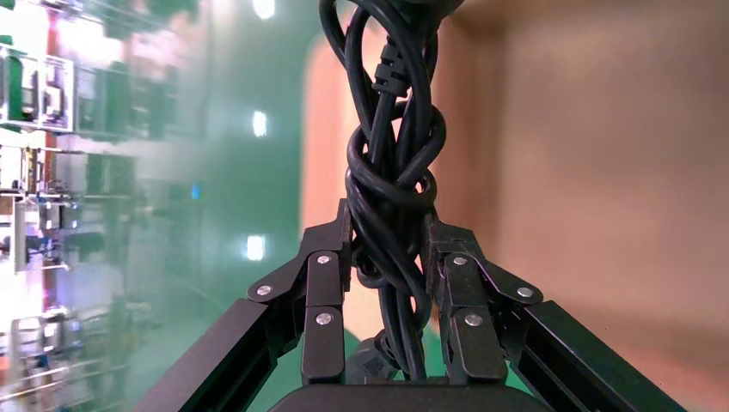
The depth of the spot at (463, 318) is 3.7 in.
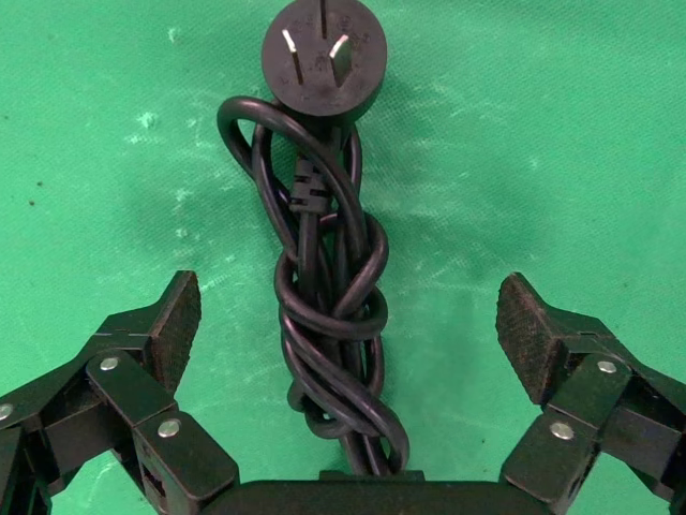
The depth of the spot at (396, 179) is 7.3 in.
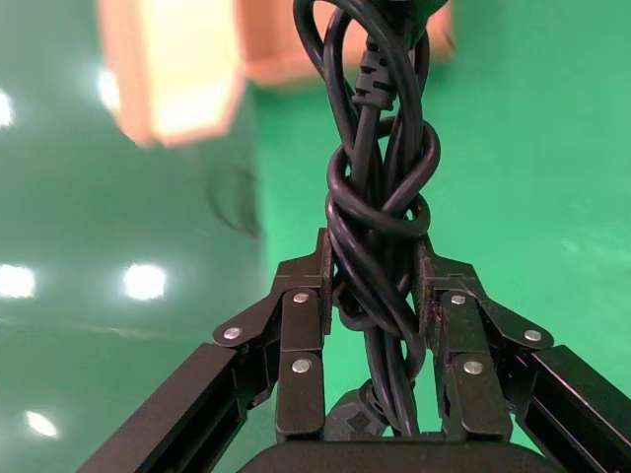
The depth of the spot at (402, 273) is 5.9 in.
